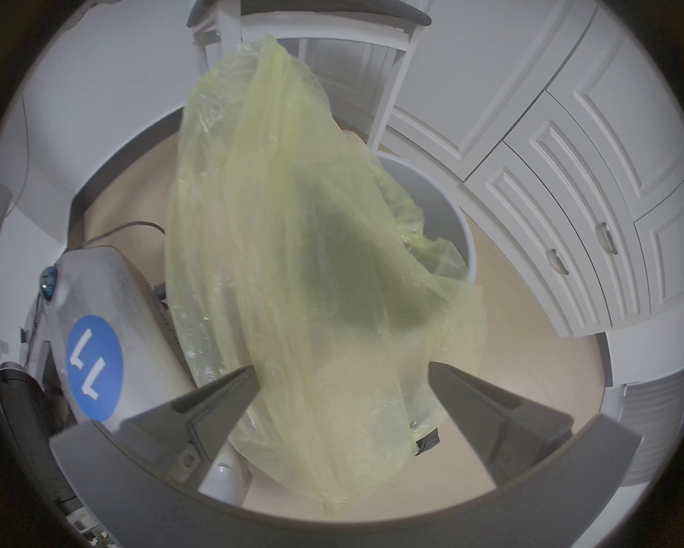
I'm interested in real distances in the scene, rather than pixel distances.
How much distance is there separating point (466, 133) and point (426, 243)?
1.507 ft

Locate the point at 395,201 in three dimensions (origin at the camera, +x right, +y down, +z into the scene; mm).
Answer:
(61, -84, 199)

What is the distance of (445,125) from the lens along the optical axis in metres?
0.390

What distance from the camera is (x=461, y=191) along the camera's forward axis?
0.507 metres

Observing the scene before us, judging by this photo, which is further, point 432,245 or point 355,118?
point 355,118

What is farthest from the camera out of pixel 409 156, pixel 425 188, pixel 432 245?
pixel 409 156

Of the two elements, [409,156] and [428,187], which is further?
[409,156]

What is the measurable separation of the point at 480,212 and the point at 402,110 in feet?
1.351

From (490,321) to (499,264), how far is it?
21.2 centimetres

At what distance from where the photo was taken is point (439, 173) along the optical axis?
20.61 inches

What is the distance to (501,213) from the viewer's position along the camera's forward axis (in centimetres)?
44.2

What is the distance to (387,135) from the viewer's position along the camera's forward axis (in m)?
0.546

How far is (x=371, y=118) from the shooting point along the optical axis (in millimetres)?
531

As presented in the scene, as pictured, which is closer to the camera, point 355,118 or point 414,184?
point 414,184

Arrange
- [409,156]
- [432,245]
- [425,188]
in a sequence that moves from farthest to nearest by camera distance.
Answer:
[409,156] → [425,188] → [432,245]

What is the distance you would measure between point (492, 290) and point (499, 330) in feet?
0.408

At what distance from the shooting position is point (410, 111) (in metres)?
0.426

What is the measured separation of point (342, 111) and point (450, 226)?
0.699 metres

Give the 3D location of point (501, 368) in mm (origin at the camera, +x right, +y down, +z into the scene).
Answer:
(461, 272, 393)

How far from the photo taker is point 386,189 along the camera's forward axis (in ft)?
0.645

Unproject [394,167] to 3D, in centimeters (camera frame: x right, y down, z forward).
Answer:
(6.9, -13.9, 21.6)

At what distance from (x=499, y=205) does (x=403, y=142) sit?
0.371m

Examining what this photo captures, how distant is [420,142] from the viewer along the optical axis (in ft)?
1.577
